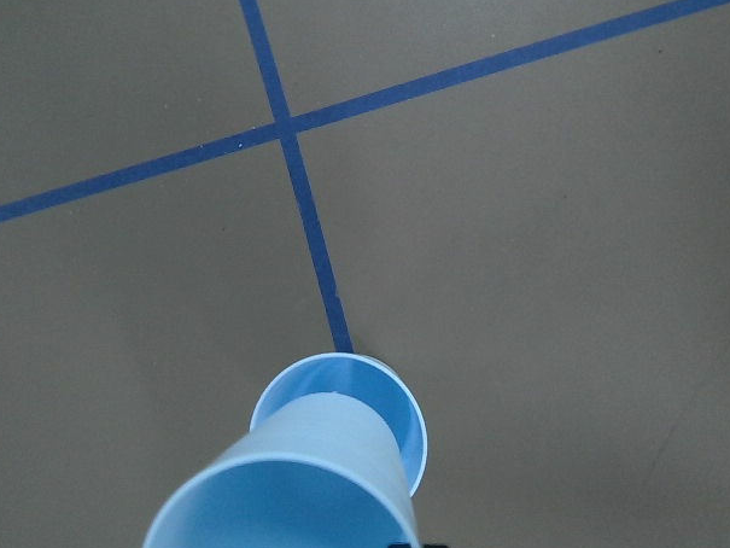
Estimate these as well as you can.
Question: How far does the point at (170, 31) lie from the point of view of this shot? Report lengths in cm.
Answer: Around 33.6 cm

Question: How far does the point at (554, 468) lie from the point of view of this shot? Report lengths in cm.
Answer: Around 31.0 cm

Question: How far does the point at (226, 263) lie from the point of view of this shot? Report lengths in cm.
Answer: Around 33.0 cm

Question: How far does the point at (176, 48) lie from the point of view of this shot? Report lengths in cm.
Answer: Around 33.5 cm

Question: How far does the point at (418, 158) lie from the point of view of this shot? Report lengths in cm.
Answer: Around 32.1 cm

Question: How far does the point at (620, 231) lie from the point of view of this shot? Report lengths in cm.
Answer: Around 30.9 cm

